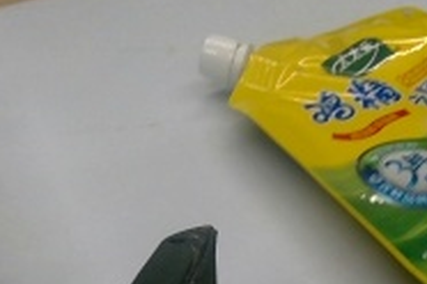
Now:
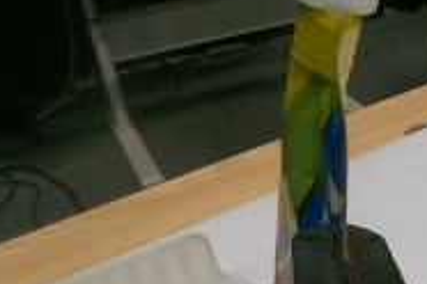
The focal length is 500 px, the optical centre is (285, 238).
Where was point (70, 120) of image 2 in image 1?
hidden
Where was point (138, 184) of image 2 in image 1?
hidden
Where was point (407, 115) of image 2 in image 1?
out of view
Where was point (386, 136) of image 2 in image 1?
out of view
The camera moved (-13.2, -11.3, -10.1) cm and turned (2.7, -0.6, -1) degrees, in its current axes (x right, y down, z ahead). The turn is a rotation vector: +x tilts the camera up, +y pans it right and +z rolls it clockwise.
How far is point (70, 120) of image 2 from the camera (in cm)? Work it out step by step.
Same point in image 1: hidden, so can't triangulate
Depth ≈ 174.4 cm
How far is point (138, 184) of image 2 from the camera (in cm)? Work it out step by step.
Same point in image 1: hidden, so can't triangulate
Depth ≈ 148.0 cm
